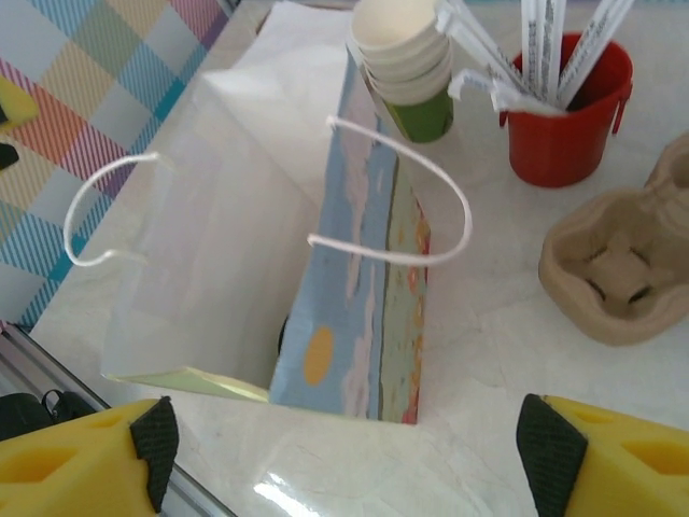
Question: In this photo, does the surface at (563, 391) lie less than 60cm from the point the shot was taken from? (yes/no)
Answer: Yes

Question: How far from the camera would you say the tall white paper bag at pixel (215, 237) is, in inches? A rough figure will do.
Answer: 13

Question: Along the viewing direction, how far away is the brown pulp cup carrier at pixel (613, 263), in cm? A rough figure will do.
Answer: 35

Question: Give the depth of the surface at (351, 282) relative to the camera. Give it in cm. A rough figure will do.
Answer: 25

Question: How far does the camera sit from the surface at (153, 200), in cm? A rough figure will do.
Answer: 28

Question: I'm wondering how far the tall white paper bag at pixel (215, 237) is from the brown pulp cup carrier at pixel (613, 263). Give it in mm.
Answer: 327

